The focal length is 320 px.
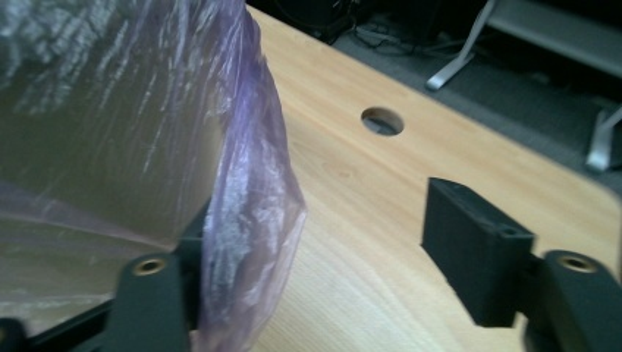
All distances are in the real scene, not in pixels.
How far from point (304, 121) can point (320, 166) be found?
0.066 m

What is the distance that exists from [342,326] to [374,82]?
302 mm

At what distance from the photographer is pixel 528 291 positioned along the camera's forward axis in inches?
2.58

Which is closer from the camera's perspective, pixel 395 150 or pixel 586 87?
pixel 395 150

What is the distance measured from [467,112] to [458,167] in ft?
4.432

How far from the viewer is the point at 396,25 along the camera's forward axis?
1.943m

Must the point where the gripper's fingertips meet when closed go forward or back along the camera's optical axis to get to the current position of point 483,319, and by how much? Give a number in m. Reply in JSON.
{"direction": "back", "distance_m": 0.041}

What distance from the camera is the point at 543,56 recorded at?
1.707 metres

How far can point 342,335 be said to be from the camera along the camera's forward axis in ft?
0.697

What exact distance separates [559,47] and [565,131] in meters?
0.394

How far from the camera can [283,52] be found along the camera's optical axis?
43.1 centimetres

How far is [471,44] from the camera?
1.652 m

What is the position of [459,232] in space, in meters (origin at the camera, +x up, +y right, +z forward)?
(-0.014, 0.037, 0.078)

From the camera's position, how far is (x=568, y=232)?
0.959 ft

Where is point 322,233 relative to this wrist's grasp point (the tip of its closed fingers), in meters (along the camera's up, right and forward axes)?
(-0.041, 0.001, 0.148)

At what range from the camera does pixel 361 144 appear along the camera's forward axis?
334 mm

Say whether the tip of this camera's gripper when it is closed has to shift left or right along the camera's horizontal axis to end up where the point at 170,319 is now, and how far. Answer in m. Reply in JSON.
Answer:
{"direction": "left", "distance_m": 0.031}

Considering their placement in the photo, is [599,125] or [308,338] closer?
[308,338]

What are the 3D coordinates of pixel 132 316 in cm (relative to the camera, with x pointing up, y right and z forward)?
(-2.2, -2.8, 5.1)

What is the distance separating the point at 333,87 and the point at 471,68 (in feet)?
5.609

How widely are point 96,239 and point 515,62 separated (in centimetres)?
215.2

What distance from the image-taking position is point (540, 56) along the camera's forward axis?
171.4 centimetres

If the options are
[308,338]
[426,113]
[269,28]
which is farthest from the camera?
[269,28]

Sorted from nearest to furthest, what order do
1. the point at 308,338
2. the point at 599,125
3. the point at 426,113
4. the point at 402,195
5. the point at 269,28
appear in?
the point at 308,338 → the point at 402,195 → the point at 426,113 → the point at 269,28 → the point at 599,125

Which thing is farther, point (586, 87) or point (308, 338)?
point (586, 87)

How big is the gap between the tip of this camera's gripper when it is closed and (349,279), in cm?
14.6

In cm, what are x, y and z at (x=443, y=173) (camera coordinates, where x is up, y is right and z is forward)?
(0.2, 13.4, 32.1)
